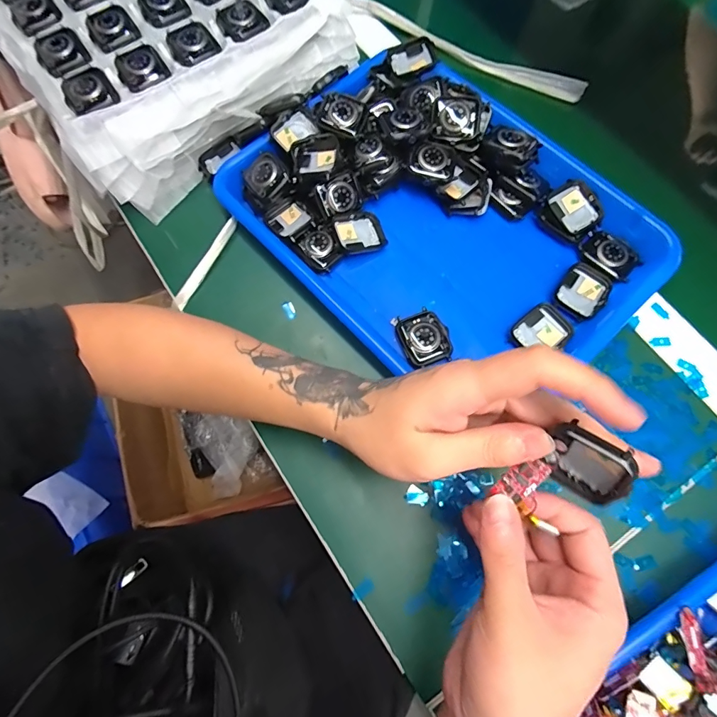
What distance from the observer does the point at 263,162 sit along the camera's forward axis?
0.36 meters

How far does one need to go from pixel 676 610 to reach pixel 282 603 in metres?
0.34

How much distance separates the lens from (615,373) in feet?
1.07

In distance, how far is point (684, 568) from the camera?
0.28 metres

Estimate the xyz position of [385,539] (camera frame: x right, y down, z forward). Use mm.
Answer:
(20, 131, 293)

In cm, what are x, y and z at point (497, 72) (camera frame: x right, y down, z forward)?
(14.4, -29.6, 41.9)

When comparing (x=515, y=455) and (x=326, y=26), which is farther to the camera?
(x=326, y=26)

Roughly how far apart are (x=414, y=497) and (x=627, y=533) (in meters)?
0.15

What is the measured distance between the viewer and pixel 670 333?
1.095ft

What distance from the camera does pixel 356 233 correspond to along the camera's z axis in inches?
14.11

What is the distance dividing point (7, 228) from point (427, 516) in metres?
1.53

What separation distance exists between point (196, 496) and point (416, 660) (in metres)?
0.83

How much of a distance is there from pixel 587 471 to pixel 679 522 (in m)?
0.16

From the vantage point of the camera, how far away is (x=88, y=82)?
0.33 m

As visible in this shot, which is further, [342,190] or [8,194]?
[8,194]

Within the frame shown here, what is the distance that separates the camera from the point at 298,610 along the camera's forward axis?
0.42m

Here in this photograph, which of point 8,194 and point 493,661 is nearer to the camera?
point 493,661

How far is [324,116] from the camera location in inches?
14.11

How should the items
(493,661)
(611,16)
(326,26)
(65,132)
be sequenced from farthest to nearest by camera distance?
(611,16) → (326,26) → (65,132) → (493,661)

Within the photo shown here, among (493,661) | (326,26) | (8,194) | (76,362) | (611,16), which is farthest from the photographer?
(611,16)

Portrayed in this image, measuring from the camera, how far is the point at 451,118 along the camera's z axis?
1.145 ft

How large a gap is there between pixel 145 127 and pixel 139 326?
0.18 meters

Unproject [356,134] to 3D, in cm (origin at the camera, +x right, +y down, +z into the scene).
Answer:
(-0.2, -19.6, 35.5)
